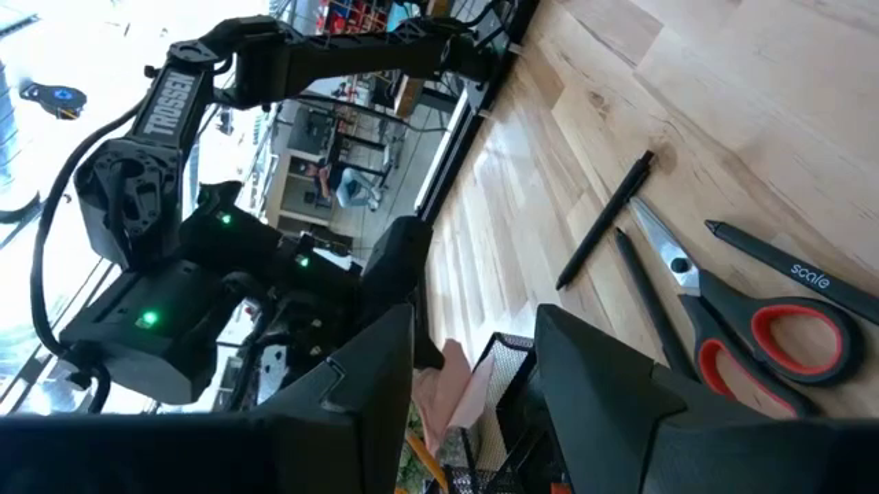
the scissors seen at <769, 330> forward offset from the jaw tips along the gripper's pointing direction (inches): 4.1
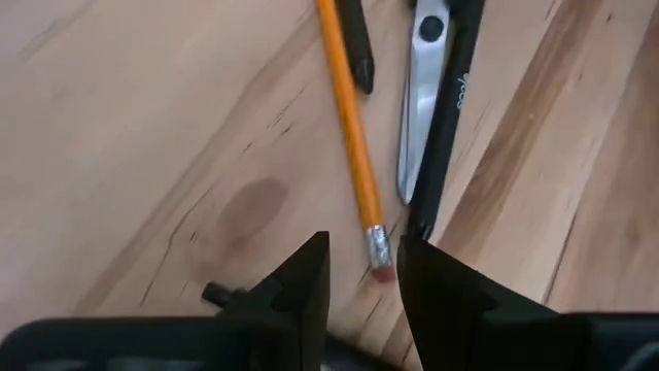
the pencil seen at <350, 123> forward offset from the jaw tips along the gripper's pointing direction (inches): 1.5
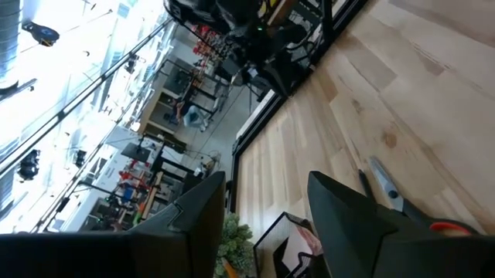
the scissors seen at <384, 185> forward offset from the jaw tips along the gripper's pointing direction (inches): 8.2
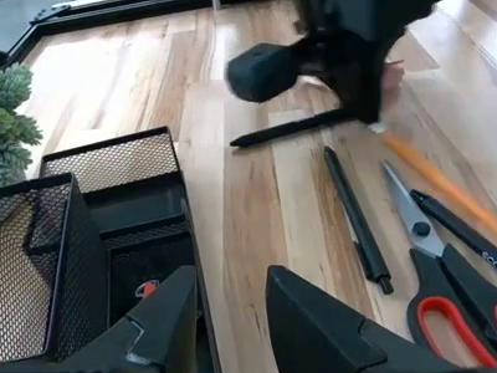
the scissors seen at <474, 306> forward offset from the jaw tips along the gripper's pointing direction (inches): 3.6
